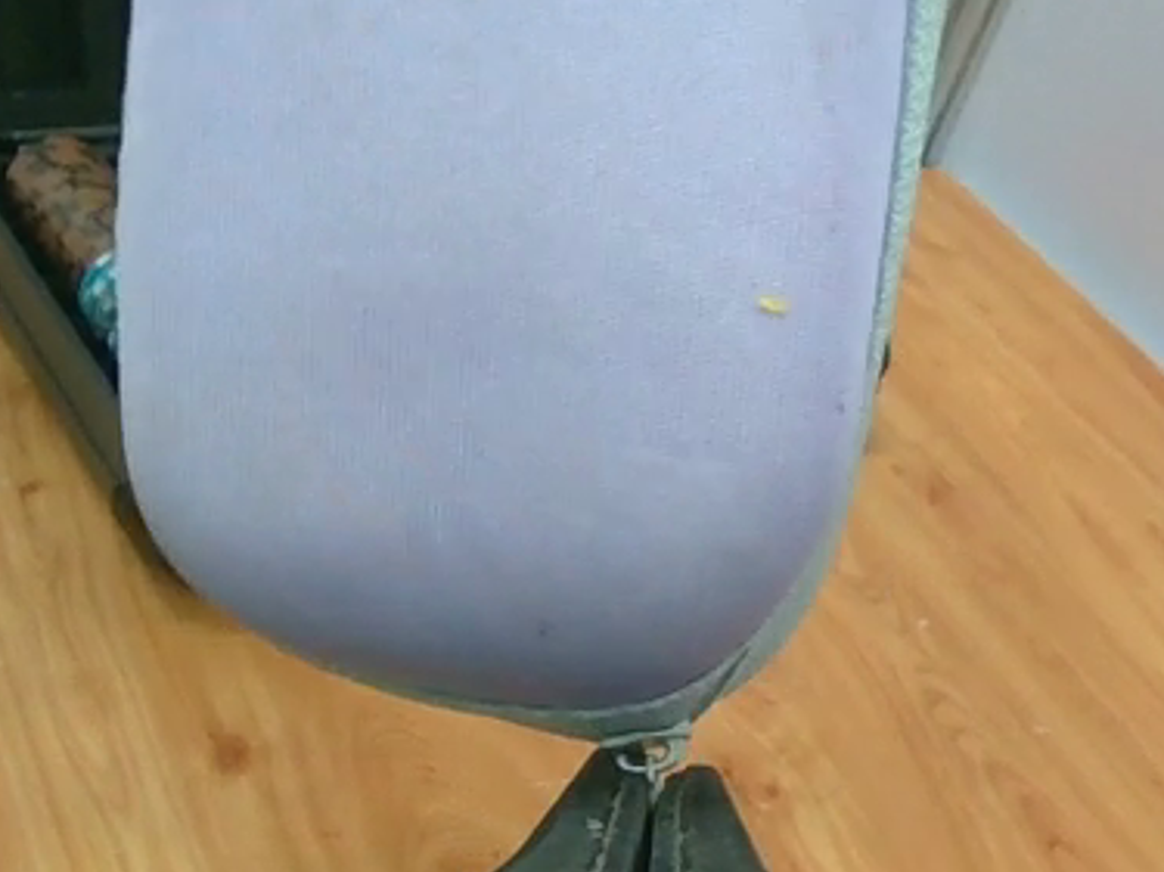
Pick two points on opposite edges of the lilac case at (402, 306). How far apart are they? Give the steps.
Actual size ≈ 6.4 cm
Opposite edges: (116, 286), (884, 340)
Size in the image = √((884 − 116)² + (340 − 286)²) = 770 px
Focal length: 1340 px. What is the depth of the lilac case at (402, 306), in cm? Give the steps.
Depth = focal length × actual size ÷ size in the image = 1340 × 6.4 ÷ 770 = 11.1 cm
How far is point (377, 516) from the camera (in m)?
0.109
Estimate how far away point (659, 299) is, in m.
0.103
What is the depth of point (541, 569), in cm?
10.8
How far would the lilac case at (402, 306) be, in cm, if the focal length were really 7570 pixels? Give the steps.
Depth = focal length × actual size ÷ size in the image = 7570 × 6.4 ÷ 770 = 62.9 cm
